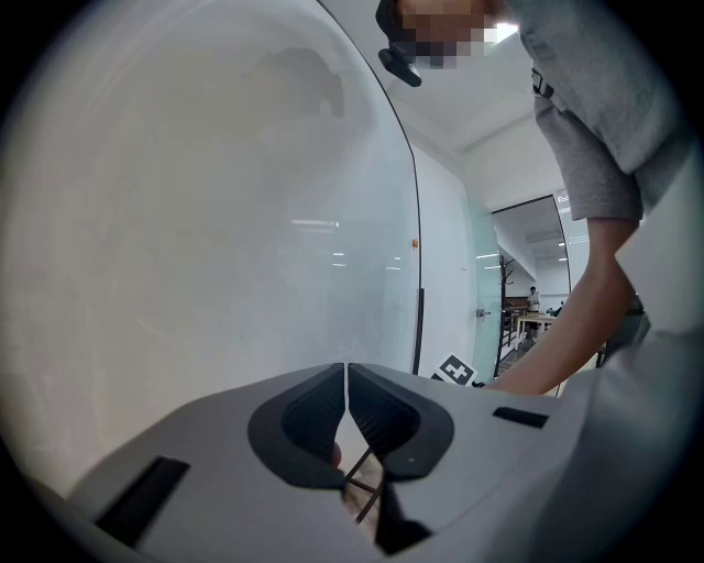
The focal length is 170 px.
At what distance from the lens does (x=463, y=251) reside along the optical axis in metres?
1.393

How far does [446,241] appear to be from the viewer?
1.276 m

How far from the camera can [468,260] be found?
1418 mm
